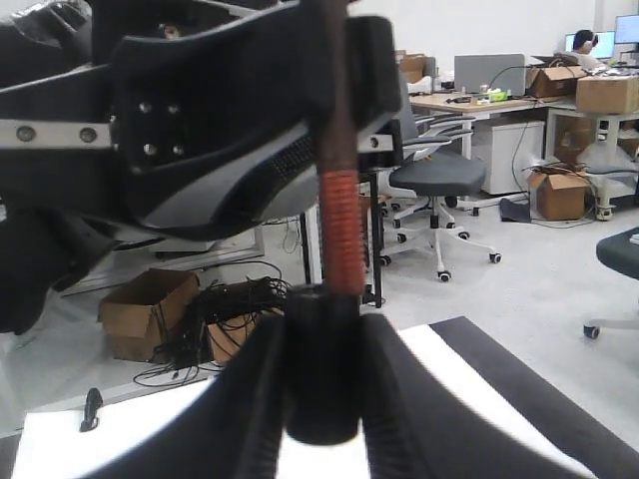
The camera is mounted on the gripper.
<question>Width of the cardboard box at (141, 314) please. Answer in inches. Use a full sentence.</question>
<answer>Width-wise, the cardboard box at (141, 314) comes in at 13.2 in.</answer>
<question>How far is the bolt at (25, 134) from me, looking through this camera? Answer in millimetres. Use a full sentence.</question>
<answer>The z-distance from the camera to the bolt at (25, 134) is 139 mm.</answer>
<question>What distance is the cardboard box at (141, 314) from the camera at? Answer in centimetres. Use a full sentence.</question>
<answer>The cardboard box at (141, 314) is at a depth of 198.8 cm.</answer>
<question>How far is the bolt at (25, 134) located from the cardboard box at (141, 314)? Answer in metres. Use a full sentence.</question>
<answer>Taking depth into account, the bolt at (25, 134) and the cardboard box at (141, 314) are 2.003 m apart.</answer>
